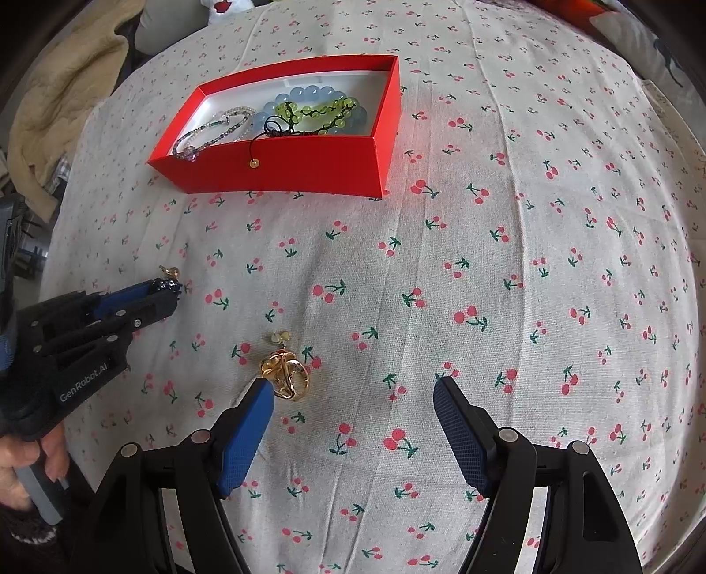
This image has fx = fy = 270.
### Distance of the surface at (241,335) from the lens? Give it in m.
The surface at (241,335) sits about 0.158m away.

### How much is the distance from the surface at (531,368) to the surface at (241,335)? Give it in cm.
Just about 17.3cm.

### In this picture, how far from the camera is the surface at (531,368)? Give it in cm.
Estimated at 12.8cm.

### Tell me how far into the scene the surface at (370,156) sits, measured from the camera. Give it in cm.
The depth is 12.3cm.

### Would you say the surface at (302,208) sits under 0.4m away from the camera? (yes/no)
yes

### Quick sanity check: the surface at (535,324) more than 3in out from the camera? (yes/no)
yes

